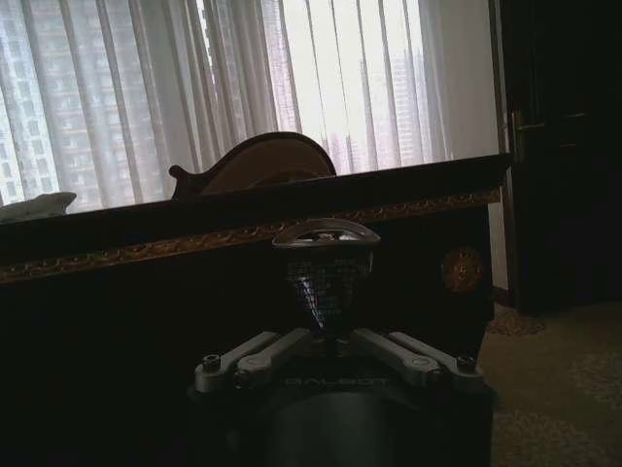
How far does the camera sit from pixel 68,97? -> 1.96 m
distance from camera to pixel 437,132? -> 2.45 m
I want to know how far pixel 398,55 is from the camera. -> 2.37 m
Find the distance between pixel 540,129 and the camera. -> 1.77 m
